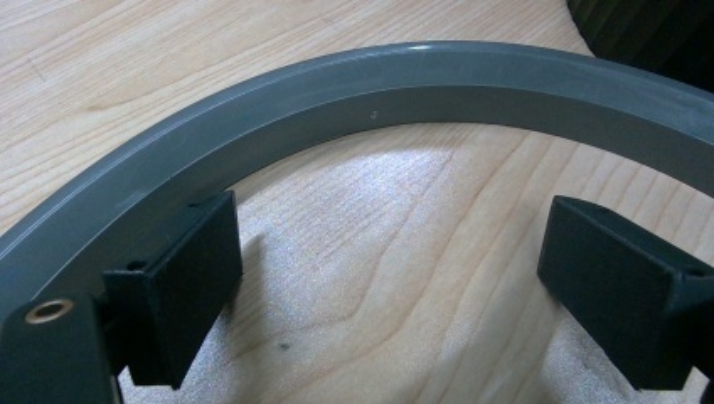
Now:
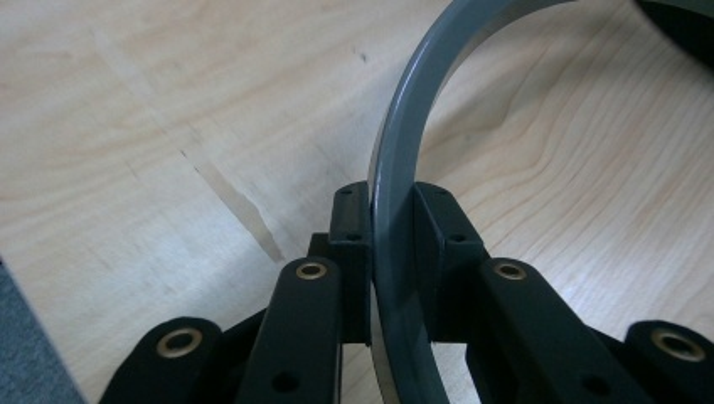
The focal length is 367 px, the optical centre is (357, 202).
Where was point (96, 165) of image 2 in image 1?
out of view
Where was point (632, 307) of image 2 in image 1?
out of view
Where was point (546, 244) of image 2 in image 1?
out of view
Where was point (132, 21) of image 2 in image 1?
out of view
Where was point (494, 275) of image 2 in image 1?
on the gripper
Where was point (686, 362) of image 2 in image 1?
on the gripper
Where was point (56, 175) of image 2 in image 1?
out of view
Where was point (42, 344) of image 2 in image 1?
out of view
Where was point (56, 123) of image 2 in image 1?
out of view
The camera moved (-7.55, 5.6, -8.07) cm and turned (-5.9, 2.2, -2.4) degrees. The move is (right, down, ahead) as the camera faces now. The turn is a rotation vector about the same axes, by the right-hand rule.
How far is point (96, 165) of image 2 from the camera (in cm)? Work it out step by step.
Same point in image 1: out of view, so can't triangulate
Depth by eye: about 15.7 cm
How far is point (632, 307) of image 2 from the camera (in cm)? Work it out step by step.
Same point in image 1: out of view, so can't triangulate
Depth by eye: about 15.2 cm
